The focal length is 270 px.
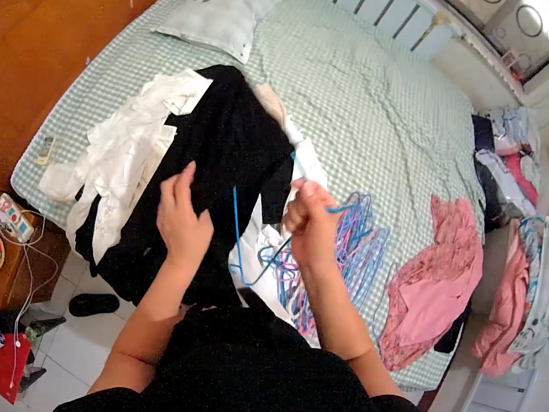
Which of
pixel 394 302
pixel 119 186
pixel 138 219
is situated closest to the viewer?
pixel 138 219

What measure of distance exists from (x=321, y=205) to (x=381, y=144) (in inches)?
35.32

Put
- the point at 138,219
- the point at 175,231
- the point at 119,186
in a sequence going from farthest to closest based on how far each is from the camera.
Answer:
the point at 119,186 → the point at 138,219 → the point at 175,231

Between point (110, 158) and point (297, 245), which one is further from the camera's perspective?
point (110, 158)

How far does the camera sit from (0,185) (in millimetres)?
632

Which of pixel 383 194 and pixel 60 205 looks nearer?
pixel 60 205

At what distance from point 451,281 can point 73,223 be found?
60.88 inches

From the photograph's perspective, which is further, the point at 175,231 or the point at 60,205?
the point at 60,205

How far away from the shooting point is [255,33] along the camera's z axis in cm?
108.7

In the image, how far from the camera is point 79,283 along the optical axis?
1.101 m

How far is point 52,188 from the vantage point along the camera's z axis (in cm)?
69.5

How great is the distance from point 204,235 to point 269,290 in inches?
21.22

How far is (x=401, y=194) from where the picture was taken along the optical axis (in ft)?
3.499

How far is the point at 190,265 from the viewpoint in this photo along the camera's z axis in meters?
0.380

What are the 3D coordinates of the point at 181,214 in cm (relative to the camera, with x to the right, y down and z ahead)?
(-13.0, 1.2, 36.7)

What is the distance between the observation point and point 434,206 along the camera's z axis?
43.09 inches

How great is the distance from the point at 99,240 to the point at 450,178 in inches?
60.81

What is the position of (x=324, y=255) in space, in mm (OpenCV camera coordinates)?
(69, 65, 361)

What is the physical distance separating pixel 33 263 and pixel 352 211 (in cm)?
124.3

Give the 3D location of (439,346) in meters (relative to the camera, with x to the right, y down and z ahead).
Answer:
(0.816, 0.641, 0.978)

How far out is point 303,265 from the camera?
373 mm

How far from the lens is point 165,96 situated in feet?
2.579

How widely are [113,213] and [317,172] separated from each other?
70.4 centimetres
